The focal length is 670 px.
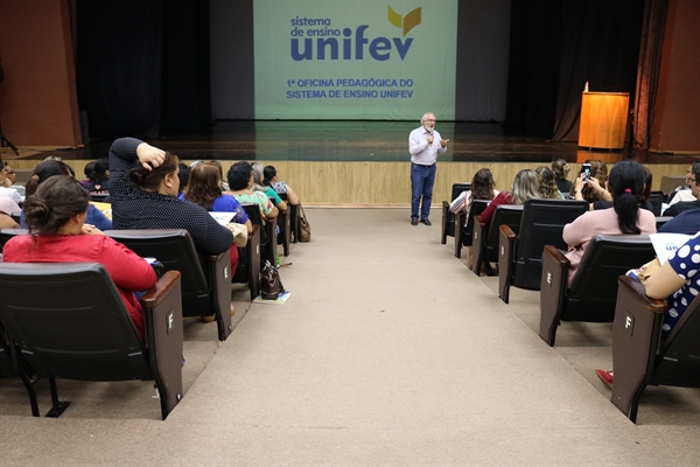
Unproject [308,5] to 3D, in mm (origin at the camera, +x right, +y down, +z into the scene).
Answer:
(-814, -4484, 13266)

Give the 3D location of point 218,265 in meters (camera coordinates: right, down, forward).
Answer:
(-0.64, 0.16, 3.28)

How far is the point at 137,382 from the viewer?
2906 millimetres

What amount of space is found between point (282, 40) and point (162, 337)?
11.9m

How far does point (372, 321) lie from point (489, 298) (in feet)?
3.01

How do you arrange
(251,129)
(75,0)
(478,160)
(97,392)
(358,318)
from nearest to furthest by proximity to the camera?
(97,392)
(358,318)
(478,160)
(75,0)
(251,129)

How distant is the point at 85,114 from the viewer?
34.1ft

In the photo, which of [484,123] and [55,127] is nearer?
[55,127]

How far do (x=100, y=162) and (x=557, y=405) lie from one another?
12.2 feet

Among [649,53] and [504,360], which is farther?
[649,53]

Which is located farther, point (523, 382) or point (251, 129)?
point (251, 129)

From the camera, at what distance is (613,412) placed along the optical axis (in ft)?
8.70

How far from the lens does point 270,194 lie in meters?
5.11

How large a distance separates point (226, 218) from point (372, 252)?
7.27 feet

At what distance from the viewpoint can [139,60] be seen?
37.4 feet

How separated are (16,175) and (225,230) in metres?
4.29

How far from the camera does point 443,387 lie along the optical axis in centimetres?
289

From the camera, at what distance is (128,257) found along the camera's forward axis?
7.77ft

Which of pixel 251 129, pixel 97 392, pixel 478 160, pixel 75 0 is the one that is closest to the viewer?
pixel 97 392

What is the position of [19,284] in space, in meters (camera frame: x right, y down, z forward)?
(-1.05, 0.16, 2.13)

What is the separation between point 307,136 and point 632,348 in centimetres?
914

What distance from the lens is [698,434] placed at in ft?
8.07

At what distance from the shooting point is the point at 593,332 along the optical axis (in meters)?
3.67
